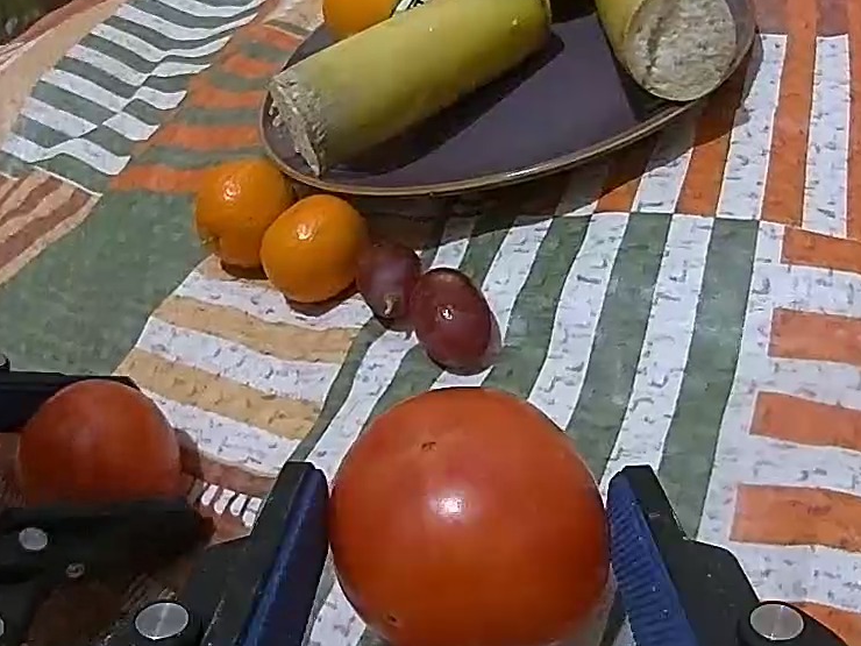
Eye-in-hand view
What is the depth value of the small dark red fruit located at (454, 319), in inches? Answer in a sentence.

In this image, the depth of the small dark red fruit located at (454, 319) is roughly 7.1 inches.

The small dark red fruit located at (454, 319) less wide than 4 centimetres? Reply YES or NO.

YES

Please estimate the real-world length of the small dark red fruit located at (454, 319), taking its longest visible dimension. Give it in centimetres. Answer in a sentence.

At full length, the small dark red fruit located at (454, 319) measures close to 2.9 centimetres.

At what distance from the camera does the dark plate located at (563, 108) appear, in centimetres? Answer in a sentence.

The range from the camera to the dark plate located at (563, 108) is 24.0 centimetres.

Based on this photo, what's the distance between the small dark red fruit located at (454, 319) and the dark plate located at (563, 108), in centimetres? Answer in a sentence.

The Euclidean distance from the small dark red fruit located at (454, 319) to the dark plate located at (563, 108) measures 10.1 centimetres.

